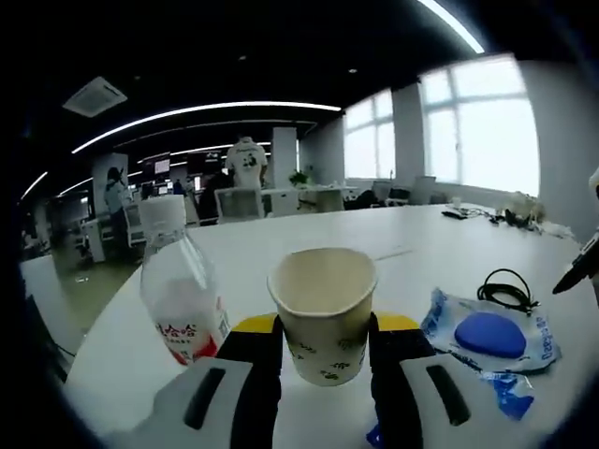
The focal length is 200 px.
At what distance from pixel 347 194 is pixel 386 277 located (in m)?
3.021

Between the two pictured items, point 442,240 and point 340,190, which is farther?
point 340,190

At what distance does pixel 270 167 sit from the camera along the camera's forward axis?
569.4 centimetres

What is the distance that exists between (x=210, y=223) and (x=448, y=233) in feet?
7.026

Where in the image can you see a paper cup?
[325,311]

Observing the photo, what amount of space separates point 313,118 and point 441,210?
507.9 centimetres

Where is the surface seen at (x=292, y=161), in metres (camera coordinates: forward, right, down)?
(5.666, -0.818, -2.089)

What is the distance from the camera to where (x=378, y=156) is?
3.535 metres

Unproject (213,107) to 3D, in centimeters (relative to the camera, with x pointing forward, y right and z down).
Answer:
(295.5, -210.8, -246.4)

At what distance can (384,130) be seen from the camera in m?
3.233

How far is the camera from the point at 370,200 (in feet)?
8.614

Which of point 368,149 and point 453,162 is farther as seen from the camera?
point 368,149

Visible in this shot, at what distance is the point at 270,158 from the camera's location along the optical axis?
18.238ft

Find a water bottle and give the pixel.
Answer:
[179, 286]

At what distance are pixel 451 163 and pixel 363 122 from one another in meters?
2.310

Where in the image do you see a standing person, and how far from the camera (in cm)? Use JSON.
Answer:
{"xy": [246, 160], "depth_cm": 229.2}

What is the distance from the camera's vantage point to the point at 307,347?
0.290 feet

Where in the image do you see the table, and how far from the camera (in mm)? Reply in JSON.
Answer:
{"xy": [450, 244], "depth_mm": 501}

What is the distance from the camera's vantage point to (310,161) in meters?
6.523

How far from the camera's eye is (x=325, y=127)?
204.76 inches

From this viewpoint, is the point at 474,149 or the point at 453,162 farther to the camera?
the point at 453,162
